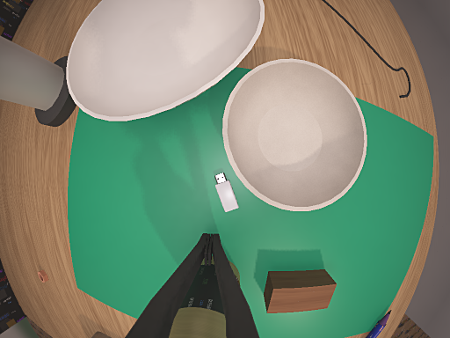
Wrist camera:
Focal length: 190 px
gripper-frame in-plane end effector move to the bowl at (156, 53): Left: 5.3 centimetres and up: 16.8 centimetres
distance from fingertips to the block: 8.5 centimetres
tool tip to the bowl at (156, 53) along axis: 0.8 centimetres
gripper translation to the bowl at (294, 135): Right: 6.7 centimetres, up: 8.5 centimetres and back: 0.4 centimetres
